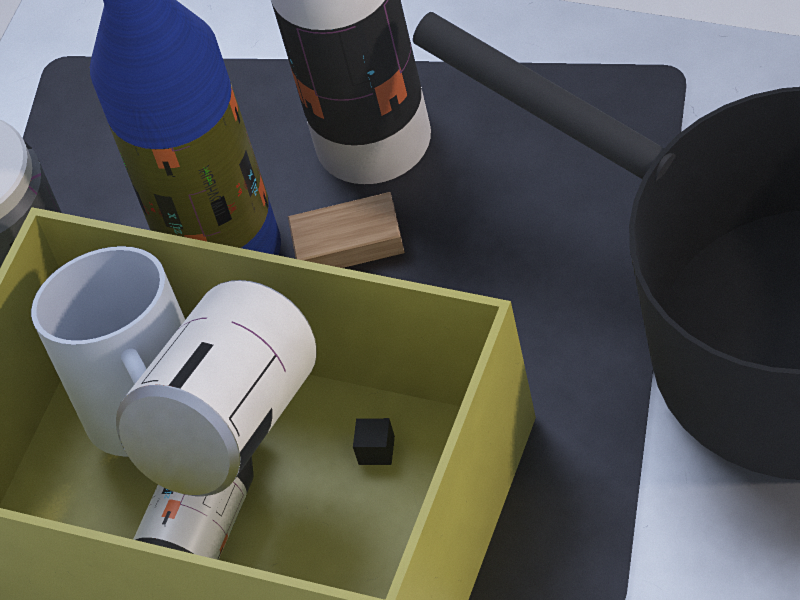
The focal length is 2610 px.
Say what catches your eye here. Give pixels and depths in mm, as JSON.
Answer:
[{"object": "cube", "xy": [373, 441], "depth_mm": 1526}, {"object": "can", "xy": [216, 388], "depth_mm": 1389}]

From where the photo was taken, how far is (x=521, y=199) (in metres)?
1.641

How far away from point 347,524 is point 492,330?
0.161 m

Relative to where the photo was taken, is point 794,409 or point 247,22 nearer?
point 794,409

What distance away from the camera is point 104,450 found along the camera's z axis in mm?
1532

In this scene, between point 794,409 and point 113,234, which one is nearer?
point 794,409

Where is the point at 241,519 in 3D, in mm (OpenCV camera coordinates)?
(-93, 129, 1533)

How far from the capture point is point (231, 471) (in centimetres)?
139.7

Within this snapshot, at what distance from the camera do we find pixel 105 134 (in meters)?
1.727

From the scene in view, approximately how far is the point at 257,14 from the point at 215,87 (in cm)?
27.7

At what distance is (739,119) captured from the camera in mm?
1521

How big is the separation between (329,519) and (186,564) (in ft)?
0.505

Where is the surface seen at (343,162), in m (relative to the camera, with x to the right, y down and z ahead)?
(-0.036, -0.087, 1.655)

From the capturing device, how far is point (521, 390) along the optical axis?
1.504m

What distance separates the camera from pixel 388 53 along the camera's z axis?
158.3 cm

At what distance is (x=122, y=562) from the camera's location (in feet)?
4.641

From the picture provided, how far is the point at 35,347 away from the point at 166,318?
12.4 cm

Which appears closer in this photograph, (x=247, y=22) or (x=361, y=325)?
(x=361, y=325)
